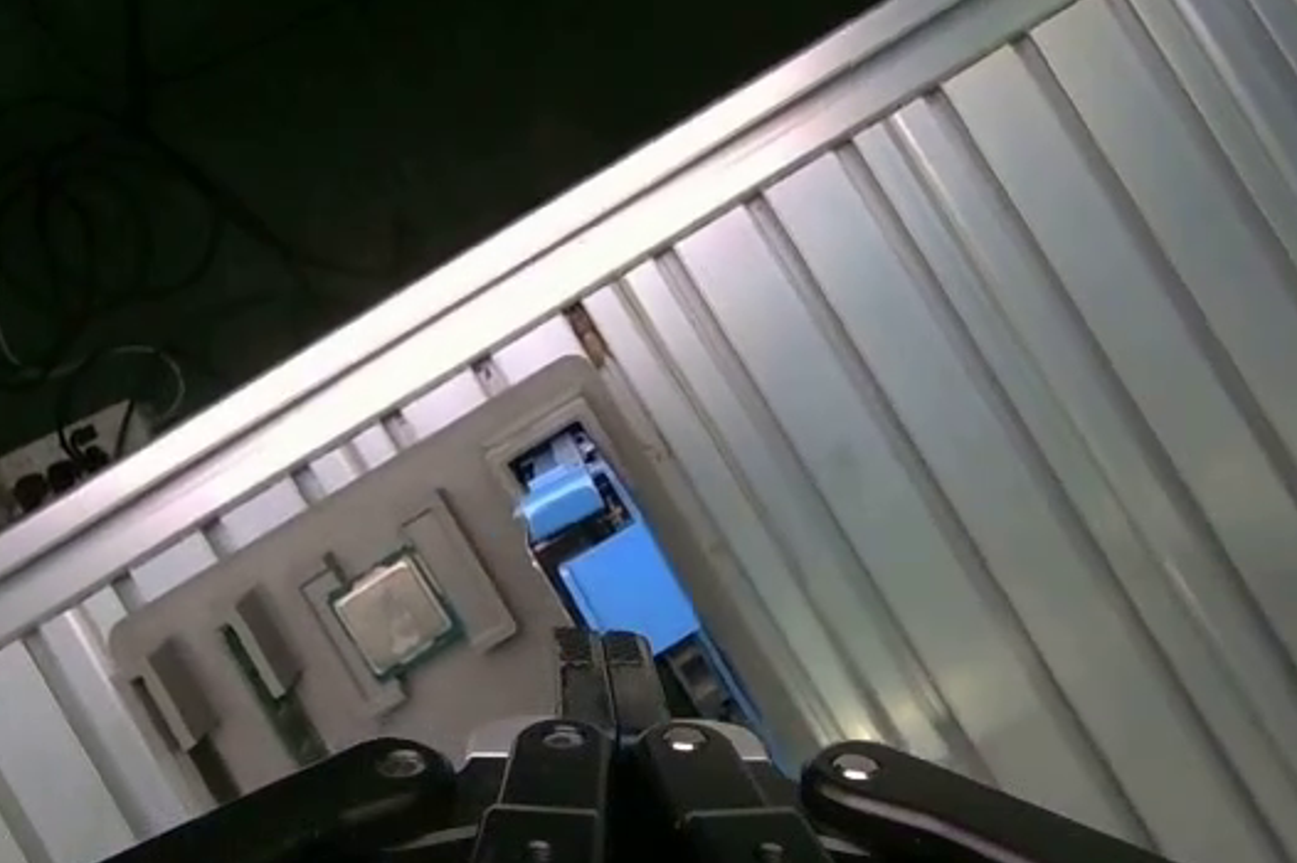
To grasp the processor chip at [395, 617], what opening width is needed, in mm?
34 mm
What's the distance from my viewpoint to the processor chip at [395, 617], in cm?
34.5 cm
